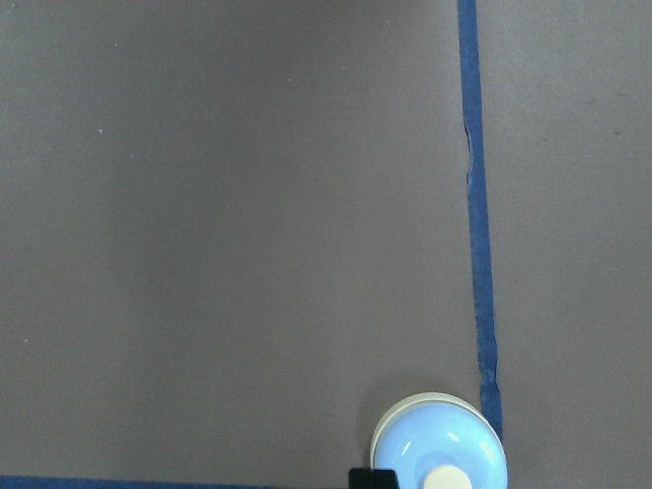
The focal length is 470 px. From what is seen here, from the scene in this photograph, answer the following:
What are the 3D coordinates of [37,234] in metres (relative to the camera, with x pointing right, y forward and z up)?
(-0.167, 0.271, 0.005)

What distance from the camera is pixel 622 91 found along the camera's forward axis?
253 millimetres

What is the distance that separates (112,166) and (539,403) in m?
0.265

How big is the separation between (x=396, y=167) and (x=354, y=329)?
91 millimetres

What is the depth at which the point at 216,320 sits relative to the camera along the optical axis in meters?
0.256

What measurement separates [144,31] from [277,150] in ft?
0.369

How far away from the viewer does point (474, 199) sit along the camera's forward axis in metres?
0.252

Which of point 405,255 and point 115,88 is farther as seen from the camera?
point 115,88

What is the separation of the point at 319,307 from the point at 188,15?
0.190m

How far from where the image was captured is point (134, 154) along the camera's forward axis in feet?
0.894

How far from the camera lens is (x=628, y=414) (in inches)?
9.16

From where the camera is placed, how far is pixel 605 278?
0.242 m

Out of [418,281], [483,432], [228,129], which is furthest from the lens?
[228,129]

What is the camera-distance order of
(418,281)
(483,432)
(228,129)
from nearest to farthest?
(483,432) < (418,281) < (228,129)

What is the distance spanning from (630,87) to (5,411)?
38.5cm

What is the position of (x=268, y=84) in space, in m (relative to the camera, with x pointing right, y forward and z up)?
(-0.034, 0.271, 0.091)

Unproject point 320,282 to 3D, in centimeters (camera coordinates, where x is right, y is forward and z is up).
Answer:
(-0.4, 25.4, -2.1)

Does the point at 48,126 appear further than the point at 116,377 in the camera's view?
Yes

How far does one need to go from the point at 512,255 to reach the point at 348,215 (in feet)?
0.291

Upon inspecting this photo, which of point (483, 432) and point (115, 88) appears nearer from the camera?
point (483, 432)

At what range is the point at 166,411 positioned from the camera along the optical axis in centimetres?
25.2

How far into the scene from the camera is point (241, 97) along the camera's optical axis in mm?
271

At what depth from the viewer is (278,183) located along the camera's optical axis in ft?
0.862
